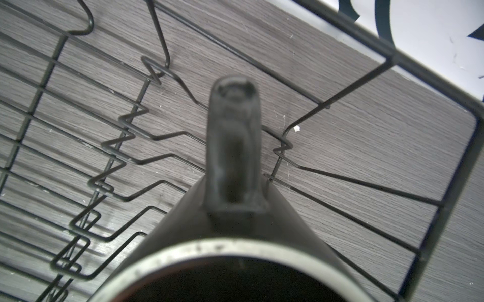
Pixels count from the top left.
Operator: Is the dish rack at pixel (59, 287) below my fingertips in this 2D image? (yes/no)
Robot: yes
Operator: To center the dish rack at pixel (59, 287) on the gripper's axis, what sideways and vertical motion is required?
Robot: left: 18.2 centimeters, then down: 10.9 centimeters
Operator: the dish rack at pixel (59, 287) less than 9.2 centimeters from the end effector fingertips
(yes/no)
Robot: no
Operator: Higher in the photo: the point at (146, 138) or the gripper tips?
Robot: the point at (146, 138)
